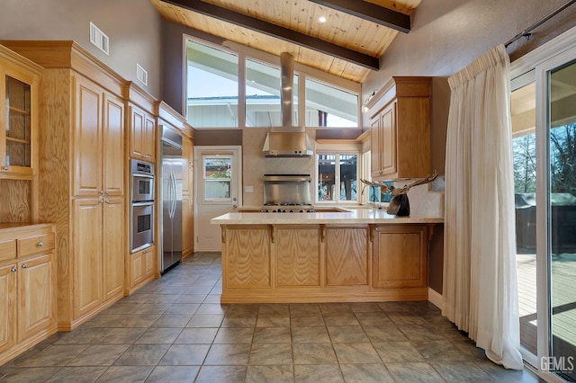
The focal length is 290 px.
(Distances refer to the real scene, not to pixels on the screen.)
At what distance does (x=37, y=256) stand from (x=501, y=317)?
11.0 ft

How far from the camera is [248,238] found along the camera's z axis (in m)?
3.04

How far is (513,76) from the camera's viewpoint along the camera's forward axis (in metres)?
2.05

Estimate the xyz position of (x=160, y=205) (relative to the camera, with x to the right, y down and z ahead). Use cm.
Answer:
(-176, 19, 404)

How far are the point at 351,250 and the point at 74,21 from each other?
3.74 metres

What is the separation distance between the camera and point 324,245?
10.1 ft

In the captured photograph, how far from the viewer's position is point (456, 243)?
2.44 m

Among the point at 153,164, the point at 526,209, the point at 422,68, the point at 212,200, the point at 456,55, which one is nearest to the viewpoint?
the point at 526,209

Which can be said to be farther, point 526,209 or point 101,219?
point 101,219

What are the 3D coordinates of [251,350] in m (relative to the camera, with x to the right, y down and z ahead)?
(-0.26, 1.15, 2.12)

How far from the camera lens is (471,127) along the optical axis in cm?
225

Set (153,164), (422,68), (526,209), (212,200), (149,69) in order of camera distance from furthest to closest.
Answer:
(212,200)
(149,69)
(153,164)
(422,68)
(526,209)

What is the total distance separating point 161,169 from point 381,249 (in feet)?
10.0

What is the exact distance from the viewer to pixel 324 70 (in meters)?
5.84

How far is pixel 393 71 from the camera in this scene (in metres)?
4.06

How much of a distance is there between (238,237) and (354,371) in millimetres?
1638

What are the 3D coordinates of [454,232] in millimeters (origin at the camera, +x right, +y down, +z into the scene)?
(1411, 346, 2477)

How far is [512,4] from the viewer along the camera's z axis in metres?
1.98

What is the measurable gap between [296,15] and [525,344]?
4509 millimetres

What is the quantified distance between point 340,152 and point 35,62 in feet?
15.6

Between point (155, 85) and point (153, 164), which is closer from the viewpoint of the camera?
point (153, 164)

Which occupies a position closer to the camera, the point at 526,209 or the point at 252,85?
the point at 526,209

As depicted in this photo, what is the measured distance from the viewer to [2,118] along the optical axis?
207 centimetres
